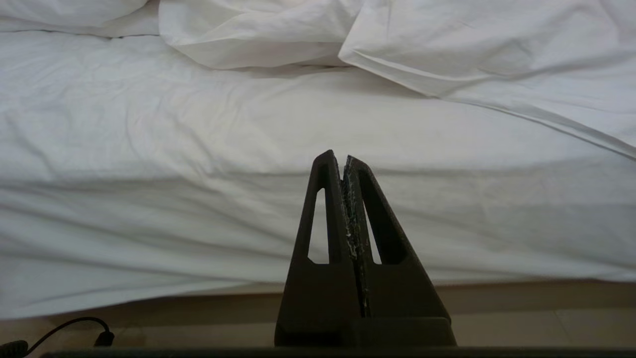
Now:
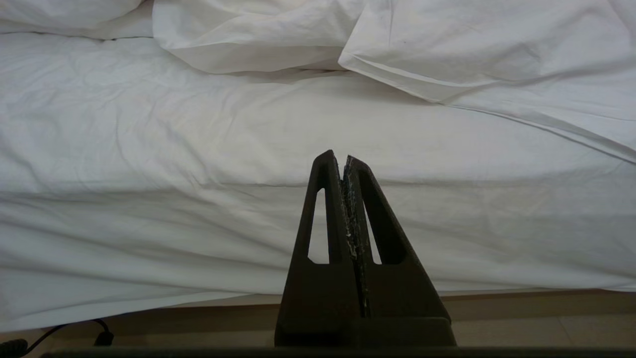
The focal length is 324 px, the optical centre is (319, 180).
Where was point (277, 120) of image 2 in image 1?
[280, 112]
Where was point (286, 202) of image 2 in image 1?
[289, 190]
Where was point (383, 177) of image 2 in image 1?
[381, 166]
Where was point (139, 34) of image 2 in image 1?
[145, 32]
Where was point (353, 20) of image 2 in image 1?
[352, 16]
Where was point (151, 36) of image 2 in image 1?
[157, 33]
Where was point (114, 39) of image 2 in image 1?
[121, 36]
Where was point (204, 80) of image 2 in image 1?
[209, 75]
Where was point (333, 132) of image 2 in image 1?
[333, 124]
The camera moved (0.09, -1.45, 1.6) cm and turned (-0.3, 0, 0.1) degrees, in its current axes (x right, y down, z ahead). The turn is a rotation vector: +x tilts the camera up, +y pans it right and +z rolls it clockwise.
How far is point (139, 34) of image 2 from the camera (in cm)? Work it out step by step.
Match in image 1: (145, 32)
Lens distortion: small
Corrected for the turn = (145, 32) rotated by (0.3, 0, -0.1) degrees = (144, 30)
Parallax in x = 144 - 139 = 5 px, too small to triangulate
Depth by eye ≈ 59.6 cm
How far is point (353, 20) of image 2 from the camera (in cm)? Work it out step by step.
Match in image 1: (352, 16)
Lens distortion: small
Corrected for the turn = (352, 16) rotated by (0.3, 0, -0.1) degrees = (352, 14)
Parallax in y = 14 - 20 = -6 px, too small to triangulate
Depth by eye ≈ 37.4 cm
